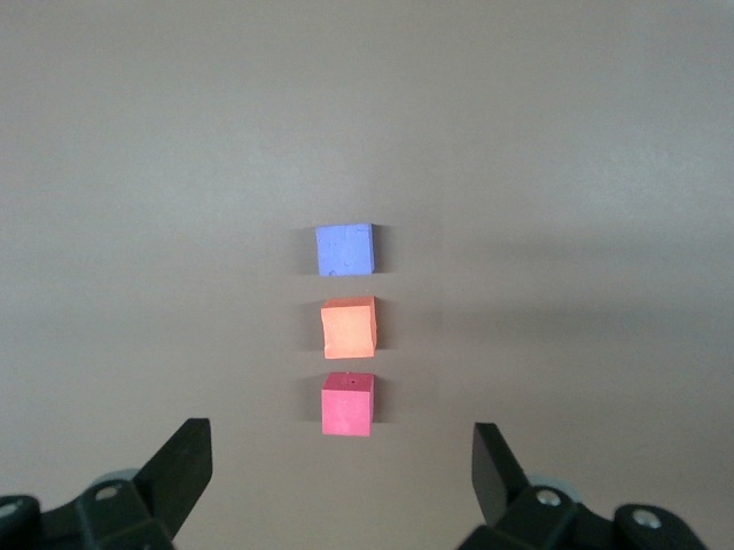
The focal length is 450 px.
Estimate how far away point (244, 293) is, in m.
0.595
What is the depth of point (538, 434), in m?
0.592
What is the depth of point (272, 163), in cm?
56.7
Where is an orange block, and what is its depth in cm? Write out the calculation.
Location: (348, 317)
Edge pixels: (323, 329), (376, 326)
Span in pixels = sqrt((376 - 323)**2 + (329 - 326)**2) = 53 px
True span ~ 6.3 cm
Distance from the camera = focal length * true span / span in pixels = 450 * 6.3 / 53 = 53.5 cm
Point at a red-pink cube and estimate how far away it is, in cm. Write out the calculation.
Location: (348, 392)
Edge pixels: (346, 434), (348, 372)
Span in pixels = sqrt((348 - 346)**2 + (434 - 372)**2) = 62 px
True span ~ 7.8 cm
Distance from the camera = focal length * true span / span in pixels = 450 * 7.8 / 62 = 56.6 cm
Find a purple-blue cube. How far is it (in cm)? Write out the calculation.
Location: (342, 245)
Edge pixels: (318, 252), (372, 248)
Span in pixels = sqrt((372 - 318)**2 + (252 - 248)**2) = 54 px
True span ~ 6.3 cm
Distance from the camera = focal length * true span / span in pixels = 450 * 6.3 / 54 = 52.5 cm
